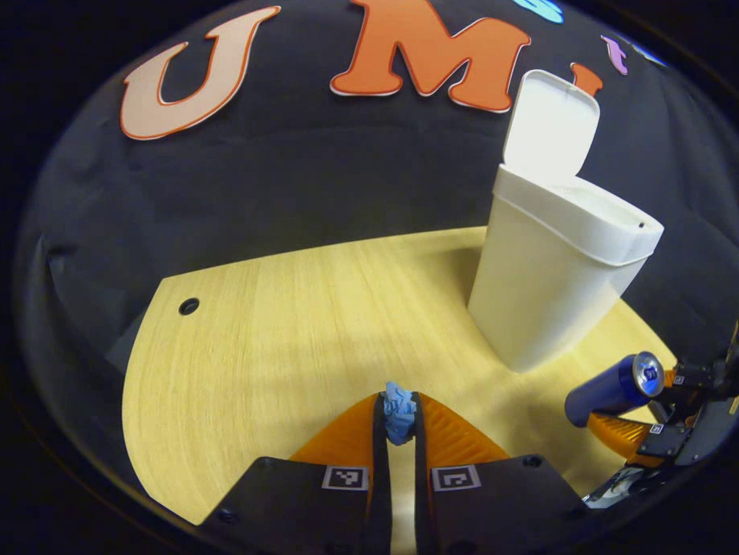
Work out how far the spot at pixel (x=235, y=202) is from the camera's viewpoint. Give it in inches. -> I'd say 17.0 in.
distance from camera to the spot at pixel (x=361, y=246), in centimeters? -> 57.5 cm from the camera.
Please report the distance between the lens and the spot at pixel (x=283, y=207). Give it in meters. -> 0.475 m from the camera.
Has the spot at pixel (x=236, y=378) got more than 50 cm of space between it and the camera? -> Nope.
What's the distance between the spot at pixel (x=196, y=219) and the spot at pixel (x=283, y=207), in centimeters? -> Around 19.0 cm, point to point.
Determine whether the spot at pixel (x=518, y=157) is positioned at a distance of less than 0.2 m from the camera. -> Nope.
